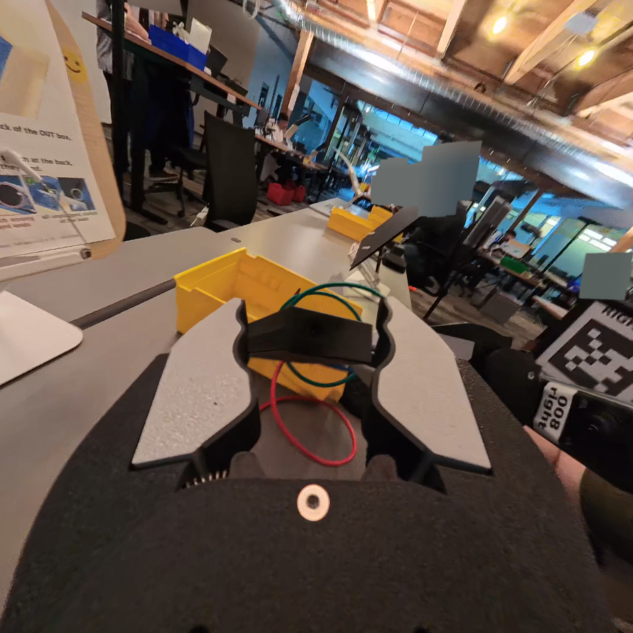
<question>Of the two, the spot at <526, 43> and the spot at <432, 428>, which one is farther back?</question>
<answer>the spot at <526, 43></answer>
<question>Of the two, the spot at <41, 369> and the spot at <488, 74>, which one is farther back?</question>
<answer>the spot at <488, 74></answer>
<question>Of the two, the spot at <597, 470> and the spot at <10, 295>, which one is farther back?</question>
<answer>the spot at <10, 295></answer>
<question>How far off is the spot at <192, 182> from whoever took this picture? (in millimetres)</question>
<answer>~3501 millimeters</answer>
